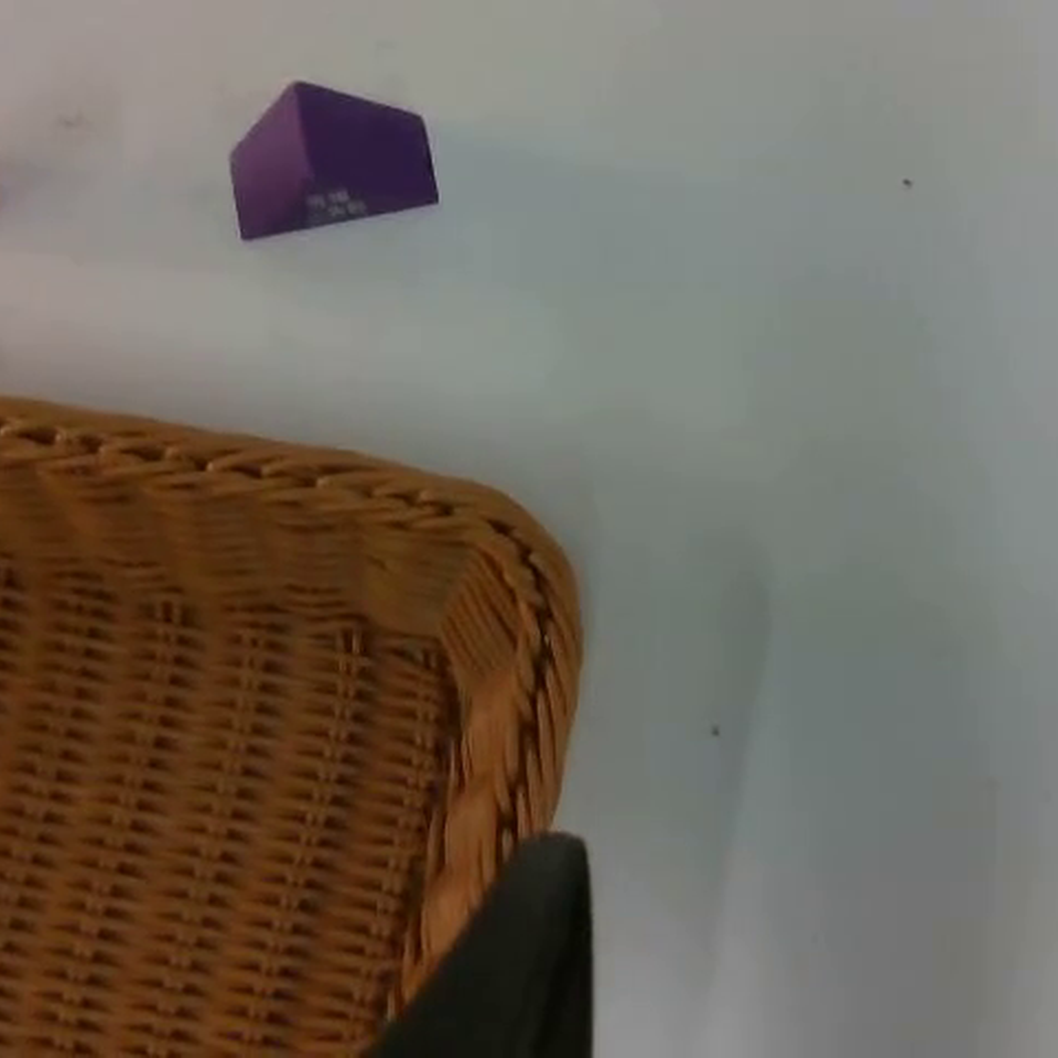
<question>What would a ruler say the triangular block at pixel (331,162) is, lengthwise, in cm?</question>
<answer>5.9</answer>
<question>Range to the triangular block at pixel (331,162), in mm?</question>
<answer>371</answer>
